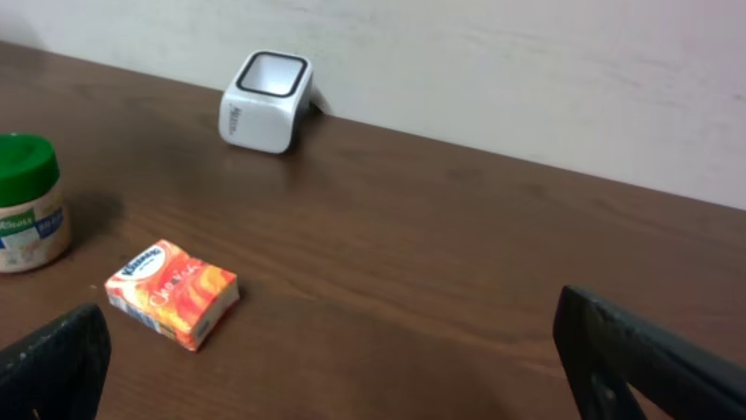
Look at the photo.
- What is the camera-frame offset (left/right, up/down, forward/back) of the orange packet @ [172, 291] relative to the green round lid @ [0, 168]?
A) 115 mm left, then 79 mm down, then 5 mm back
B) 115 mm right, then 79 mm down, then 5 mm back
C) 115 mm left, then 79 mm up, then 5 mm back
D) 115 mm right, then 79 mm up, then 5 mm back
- B
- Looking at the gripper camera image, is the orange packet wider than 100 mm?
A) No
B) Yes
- A
